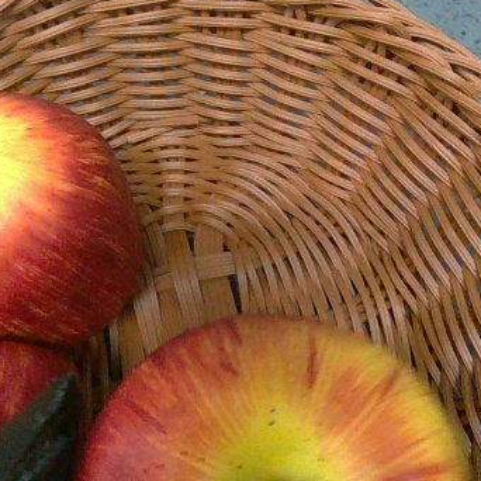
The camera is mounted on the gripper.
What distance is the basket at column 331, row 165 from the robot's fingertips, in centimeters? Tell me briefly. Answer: Around 11.9 centimeters to the basket.
